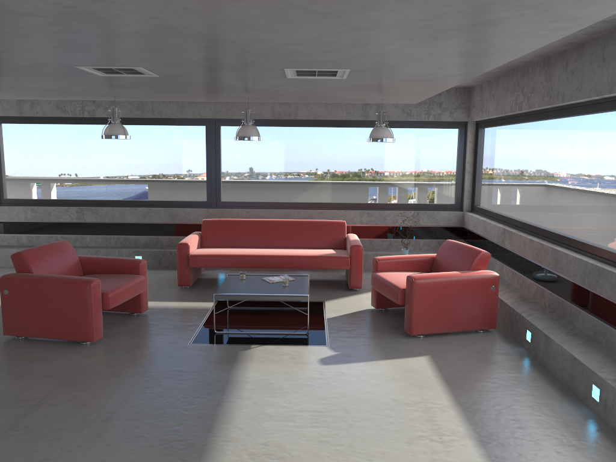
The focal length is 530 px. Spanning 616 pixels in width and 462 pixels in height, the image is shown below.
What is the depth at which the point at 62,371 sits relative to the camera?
4.70 metres

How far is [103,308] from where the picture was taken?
17.8ft

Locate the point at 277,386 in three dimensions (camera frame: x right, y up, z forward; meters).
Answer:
(-0.26, -1.30, 4.46)

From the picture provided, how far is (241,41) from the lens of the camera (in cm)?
344

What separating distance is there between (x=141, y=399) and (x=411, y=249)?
5832mm

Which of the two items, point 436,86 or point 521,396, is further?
point 436,86

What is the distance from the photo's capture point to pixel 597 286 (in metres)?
4.77

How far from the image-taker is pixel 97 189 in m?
9.08

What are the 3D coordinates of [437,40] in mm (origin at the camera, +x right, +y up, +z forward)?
(807, 1191, 3338)

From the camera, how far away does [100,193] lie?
29.8 feet

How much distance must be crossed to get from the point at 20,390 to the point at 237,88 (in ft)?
12.2

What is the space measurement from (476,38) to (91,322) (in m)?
4.29

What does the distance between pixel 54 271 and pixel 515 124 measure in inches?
238

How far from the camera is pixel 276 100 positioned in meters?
7.40

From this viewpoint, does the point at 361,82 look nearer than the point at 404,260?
Yes

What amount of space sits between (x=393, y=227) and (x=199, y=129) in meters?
3.66

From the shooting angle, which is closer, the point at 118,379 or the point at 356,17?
the point at 356,17

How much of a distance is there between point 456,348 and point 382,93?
10.1 ft

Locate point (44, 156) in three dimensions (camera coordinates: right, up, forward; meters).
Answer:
(-4.45, 1.26, 9.01)

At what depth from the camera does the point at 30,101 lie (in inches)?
344

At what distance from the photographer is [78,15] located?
2.81 meters

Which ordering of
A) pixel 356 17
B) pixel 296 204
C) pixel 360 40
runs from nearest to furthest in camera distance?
1. pixel 356 17
2. pixel 360 40
3. pixel 296 204

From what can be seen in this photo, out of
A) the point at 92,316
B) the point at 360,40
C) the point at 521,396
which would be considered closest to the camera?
the point at 360,40
